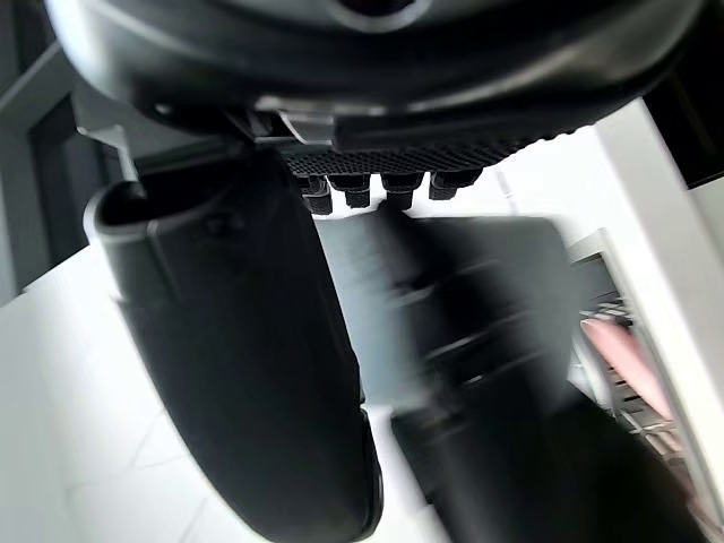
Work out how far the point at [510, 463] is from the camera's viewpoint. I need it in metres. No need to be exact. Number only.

0.09

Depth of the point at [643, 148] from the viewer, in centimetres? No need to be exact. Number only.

29

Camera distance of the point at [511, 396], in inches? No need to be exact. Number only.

4

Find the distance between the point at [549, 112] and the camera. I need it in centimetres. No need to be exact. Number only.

5

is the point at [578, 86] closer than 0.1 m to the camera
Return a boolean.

true

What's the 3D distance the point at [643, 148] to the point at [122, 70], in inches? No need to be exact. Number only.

15

